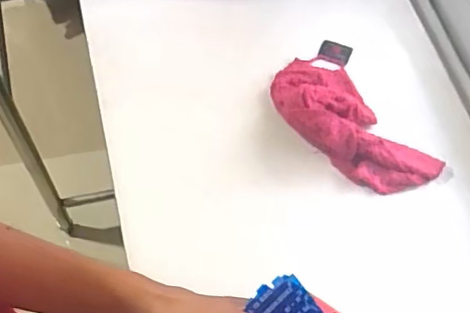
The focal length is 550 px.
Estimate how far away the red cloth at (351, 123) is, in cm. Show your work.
Endpoints: (294, 59), (405, 191)
Actual size ≈ 19.5 cm
Size in pixels = √((405 - 294)² + (191 - 59)²) = 172 px
Distance = focal length · actual size / size in pixels = 550 · 19.5 / 172 = 62.4 cm
